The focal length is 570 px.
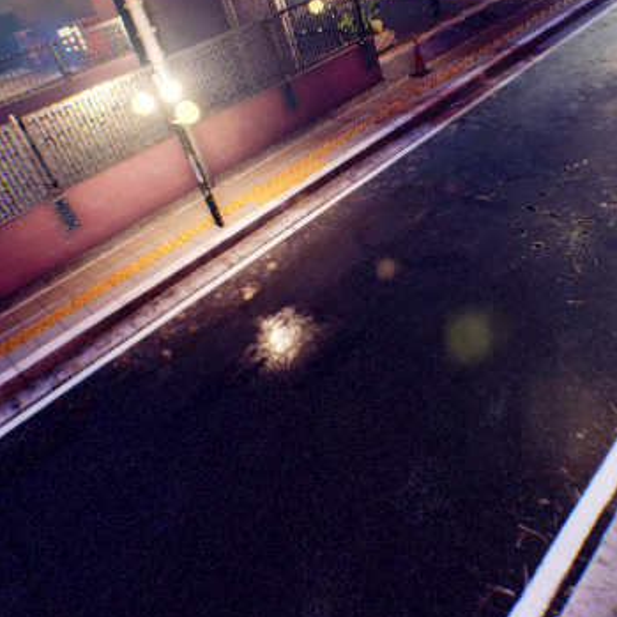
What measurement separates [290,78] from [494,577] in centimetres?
932

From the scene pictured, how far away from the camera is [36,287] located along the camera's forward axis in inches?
339

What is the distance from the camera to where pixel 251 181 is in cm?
963

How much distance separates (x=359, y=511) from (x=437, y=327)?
2.03 metres

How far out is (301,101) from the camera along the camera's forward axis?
35.5ft

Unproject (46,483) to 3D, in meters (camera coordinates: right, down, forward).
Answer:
(-2.41, 1.57, 5.68)

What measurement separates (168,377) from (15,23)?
51163mm

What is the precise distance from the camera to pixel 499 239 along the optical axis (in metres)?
6.54

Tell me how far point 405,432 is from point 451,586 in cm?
126

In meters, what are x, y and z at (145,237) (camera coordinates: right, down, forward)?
(-2.55, -1.17, 9.00)

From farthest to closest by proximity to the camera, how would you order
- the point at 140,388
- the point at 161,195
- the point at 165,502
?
the point at 161,195, the point at 140,388, the point at 165,502

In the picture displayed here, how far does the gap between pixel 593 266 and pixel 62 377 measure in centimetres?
606

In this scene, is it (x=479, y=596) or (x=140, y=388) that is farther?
(x=140, y=388)

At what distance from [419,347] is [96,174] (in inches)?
229

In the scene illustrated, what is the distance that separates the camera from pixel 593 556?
12.0 feet

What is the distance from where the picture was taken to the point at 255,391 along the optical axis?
5.78 m

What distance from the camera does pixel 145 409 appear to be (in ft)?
19.9

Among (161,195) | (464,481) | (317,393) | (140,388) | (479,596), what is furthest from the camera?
(161,195)

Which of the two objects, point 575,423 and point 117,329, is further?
point 117,329

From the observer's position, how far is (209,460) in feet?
17.3

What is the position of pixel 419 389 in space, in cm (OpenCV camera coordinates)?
(100, 69, 515)

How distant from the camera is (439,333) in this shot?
5629 mm

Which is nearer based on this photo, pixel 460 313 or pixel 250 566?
pixel 250 566
